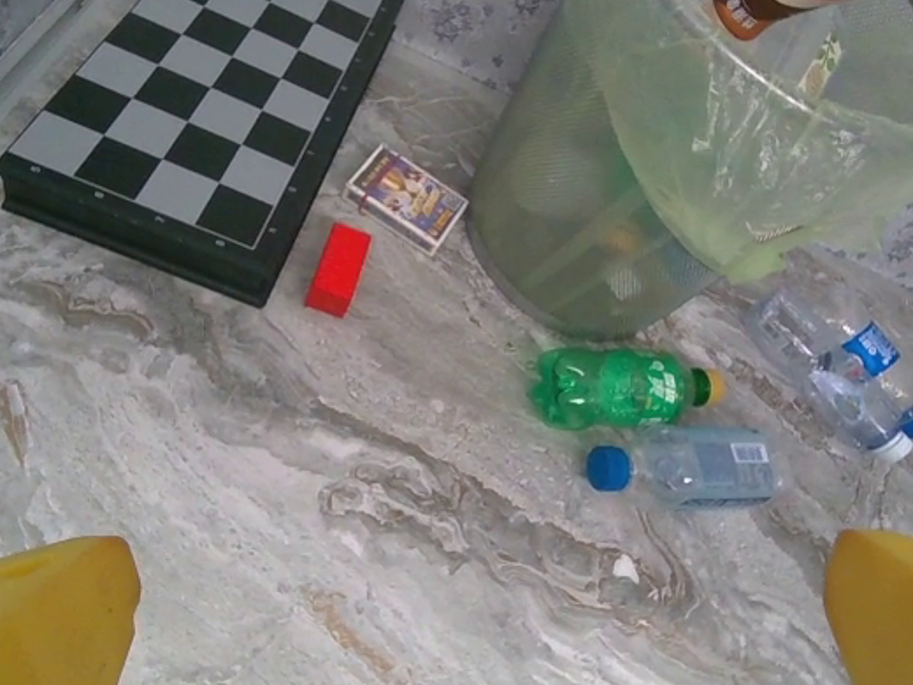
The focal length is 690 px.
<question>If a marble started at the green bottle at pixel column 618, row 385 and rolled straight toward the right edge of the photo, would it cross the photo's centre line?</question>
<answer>No</answer>
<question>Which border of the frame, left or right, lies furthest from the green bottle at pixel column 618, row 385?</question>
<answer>Left</answer>
